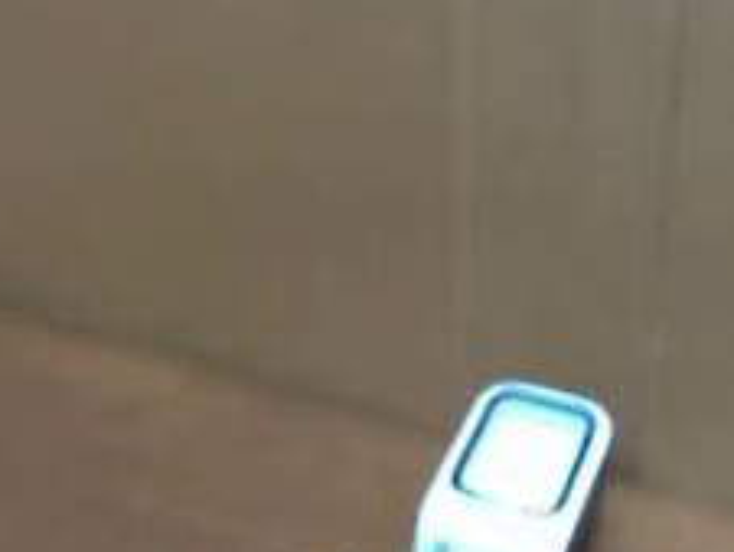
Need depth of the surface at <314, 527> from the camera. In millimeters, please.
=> about 706 mm
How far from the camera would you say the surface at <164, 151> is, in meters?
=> about 0.842 m
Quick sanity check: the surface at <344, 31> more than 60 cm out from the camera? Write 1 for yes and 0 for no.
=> 1
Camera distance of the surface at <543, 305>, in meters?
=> about 0.719 m
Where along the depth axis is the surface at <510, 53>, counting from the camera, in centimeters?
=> about 66.0 cm
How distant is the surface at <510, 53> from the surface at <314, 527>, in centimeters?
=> about 33.3 cm
